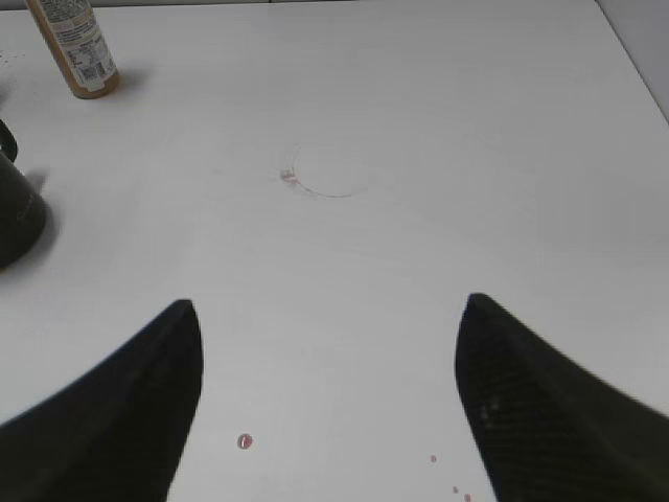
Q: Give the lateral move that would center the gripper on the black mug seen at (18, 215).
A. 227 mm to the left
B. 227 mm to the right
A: A.
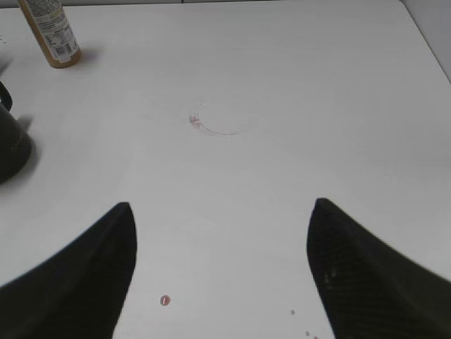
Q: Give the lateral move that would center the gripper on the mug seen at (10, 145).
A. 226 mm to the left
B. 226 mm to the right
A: A.
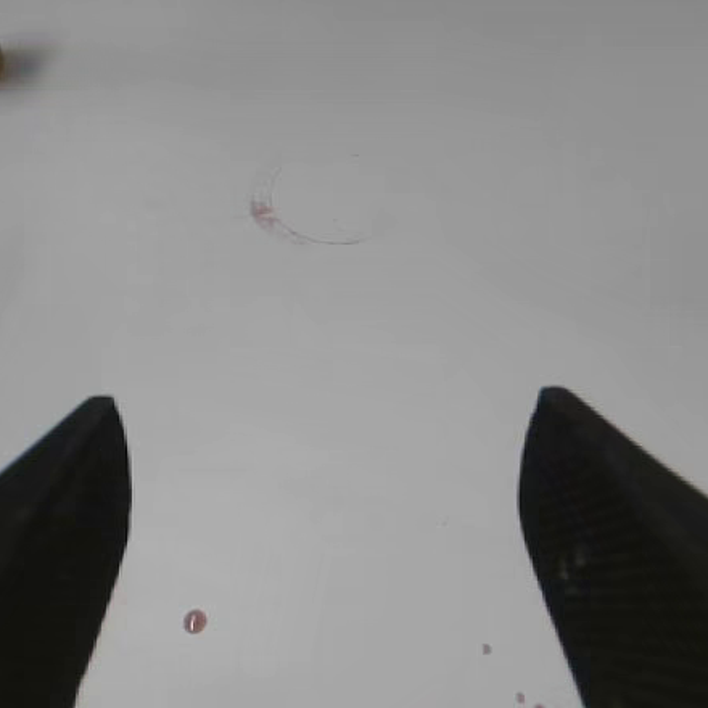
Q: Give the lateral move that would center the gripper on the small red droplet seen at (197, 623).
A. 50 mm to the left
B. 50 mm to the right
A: A.
